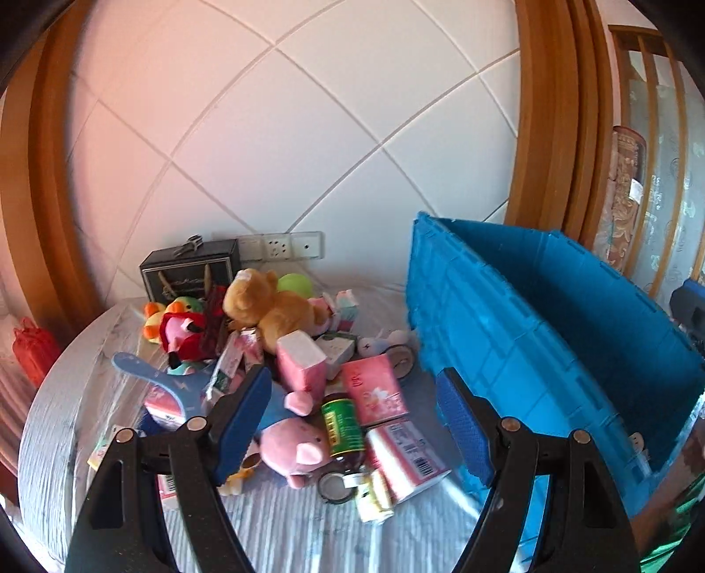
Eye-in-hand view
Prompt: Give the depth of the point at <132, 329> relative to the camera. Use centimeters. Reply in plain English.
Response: The point at <132, 329> is at a depth of 59.0 cm.

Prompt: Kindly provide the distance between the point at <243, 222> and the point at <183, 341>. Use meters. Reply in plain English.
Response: The point at <243, 222> and the point at <183, 341> are 0.411 m apart.

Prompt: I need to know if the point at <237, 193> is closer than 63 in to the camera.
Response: Yes

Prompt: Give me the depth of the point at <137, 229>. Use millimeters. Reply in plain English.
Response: Relative to the camera, the point at <137, 229> sits at a depth of 621 mm.

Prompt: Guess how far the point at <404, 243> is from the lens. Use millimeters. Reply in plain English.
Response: The z-distance from the camera to the point at <404, 243> is 813 mm.

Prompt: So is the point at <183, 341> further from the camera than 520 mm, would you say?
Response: No

